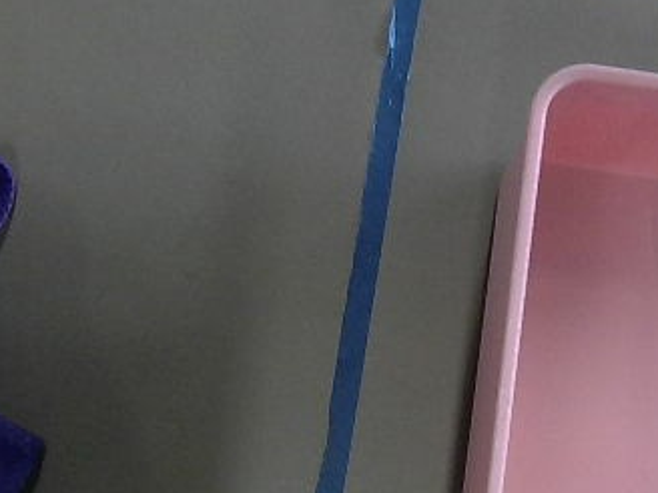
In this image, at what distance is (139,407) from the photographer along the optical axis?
0.341 meters

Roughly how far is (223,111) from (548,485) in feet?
0.591

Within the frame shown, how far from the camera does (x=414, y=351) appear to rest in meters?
0.338

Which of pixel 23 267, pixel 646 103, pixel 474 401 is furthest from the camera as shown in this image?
pixel 23 267

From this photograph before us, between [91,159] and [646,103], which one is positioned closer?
[646,103]

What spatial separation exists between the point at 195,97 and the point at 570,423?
0.594ft

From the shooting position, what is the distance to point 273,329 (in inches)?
13.40

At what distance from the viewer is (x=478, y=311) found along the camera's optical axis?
1.104 feet

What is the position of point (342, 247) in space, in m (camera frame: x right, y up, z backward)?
(0.005, 0.000, -0.341)

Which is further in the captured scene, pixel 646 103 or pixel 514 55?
pixel 514 55

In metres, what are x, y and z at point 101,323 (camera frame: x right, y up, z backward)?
(-0.082, -0.028, -0.343)

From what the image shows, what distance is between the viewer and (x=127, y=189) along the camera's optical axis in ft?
1.129

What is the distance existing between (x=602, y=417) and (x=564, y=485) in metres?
0.028

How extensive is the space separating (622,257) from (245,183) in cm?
14.0

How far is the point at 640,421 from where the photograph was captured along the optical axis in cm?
32.7

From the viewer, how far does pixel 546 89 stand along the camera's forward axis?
0.237 meters

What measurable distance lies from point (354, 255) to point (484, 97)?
7.6 centimetres

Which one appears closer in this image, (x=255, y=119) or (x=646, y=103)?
(x=646, y=103)

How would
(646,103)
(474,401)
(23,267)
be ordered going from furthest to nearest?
(23,267), (474,401), (646,103)

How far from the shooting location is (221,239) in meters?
0.342

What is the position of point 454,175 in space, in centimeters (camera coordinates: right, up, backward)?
(4.6, 2.6, -34.0)

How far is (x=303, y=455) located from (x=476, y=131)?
0.135 metres

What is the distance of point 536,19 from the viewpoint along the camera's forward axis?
342mm
